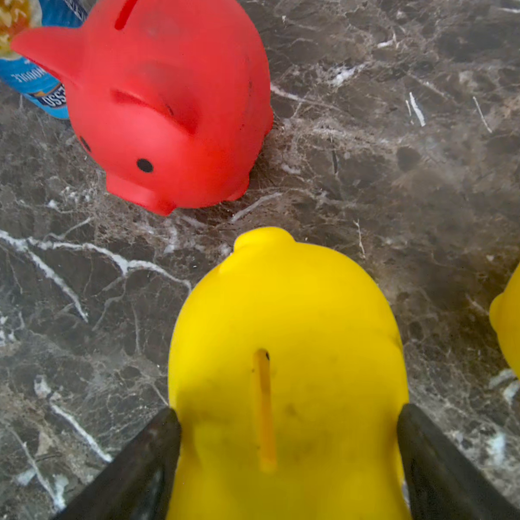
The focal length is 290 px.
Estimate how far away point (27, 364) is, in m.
0.222
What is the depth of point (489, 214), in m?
0.185
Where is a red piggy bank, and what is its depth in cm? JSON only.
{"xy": [161, 69], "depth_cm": 11.7}
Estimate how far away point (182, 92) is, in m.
0.125
